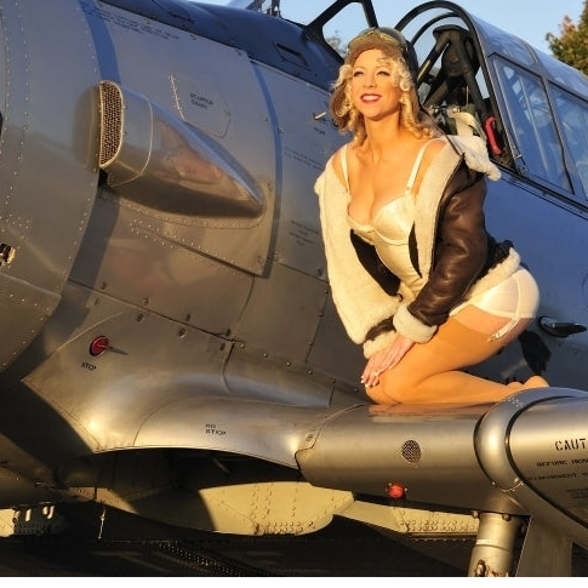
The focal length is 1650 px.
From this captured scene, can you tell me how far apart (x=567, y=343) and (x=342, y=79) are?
2.29 metres

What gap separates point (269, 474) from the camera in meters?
6.59

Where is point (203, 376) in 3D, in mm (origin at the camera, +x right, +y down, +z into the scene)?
(-361, 326, 6567)

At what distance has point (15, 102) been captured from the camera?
584cm

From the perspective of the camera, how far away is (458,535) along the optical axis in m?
6.73

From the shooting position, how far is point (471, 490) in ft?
19.7

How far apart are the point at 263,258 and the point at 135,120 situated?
34.7 inches

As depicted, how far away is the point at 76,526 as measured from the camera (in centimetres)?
698

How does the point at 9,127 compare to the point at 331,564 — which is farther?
the point at 331,564

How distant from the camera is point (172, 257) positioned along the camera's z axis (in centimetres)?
641

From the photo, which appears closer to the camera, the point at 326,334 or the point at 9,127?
the point at 9,127

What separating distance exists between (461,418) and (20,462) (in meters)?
1.72

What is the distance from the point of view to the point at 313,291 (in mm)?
6873

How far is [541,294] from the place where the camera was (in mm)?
7716

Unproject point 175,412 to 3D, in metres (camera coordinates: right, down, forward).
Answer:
(-0.46, 0.46, 6.36)

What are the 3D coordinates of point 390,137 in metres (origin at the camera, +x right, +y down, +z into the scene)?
(0.36, -0.58, 6.12)

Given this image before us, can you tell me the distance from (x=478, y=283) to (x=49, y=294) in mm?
1605

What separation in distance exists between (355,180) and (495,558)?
1.48 m

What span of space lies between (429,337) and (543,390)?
0.46 metres

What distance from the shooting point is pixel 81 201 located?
19.8 feet
